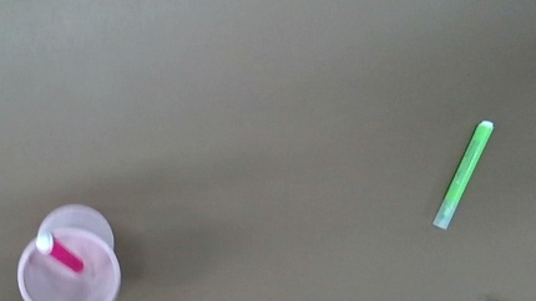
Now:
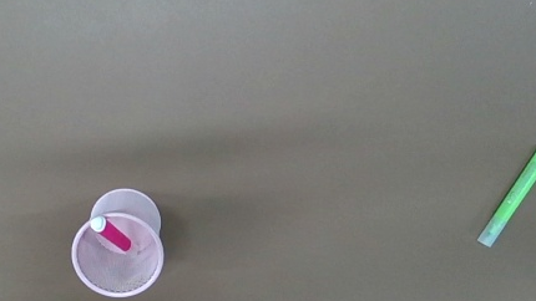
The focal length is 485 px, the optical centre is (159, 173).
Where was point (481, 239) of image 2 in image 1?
[437, 222]
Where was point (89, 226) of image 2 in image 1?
[35, 248]
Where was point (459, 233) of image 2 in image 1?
[415, 218]
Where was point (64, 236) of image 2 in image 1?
[10, 266]
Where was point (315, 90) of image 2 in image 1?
[260, 85]
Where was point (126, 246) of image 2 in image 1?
[78, 268]
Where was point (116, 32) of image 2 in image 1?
[48, 40]
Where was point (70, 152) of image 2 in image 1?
[9, 172]
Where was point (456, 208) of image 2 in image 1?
[409, 193]
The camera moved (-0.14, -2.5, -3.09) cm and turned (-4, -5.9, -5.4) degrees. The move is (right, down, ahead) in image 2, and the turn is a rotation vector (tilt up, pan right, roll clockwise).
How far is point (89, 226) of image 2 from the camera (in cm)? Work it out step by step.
In image 1: (35, 248)
Lens distortion: small
With the camera's turn undone = (35, 248) rotated by (4, 5.9, 5.4) degrees = (83, 203)
Parallax in y = 203 - 226 = -23 px
Pixels from centre = 203 - 173 = 30 px
Depth = (focal length * move down - pixels from centre * move ahead) / parallax = (485 * (-2.5) - 30 * (-3.09)) / (-23) = (-1212.5 - (-92.7)) / (-23) = -1119.8 / (-23) = 48.7 cm
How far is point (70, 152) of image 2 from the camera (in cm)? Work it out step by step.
In image 1: (9, 172)
Lens distortion: small
With the camera's turn undone = (9, 172) rotated by (4, 5.9, 5.4) degrees = (64, 127)
Parallax in y = 127 - 152 = -25 px
Pixels from centre = 127 - 173 = -46 px
Depth = (focal length * move down - pixels from centre * move ahead) / parallax = (485 * (-2.5) - (-46) * (-3.09)) / (-25) = (-1212.5 - 142.14) / (-25) = -1354.64 / (-25) = 54.2 cm
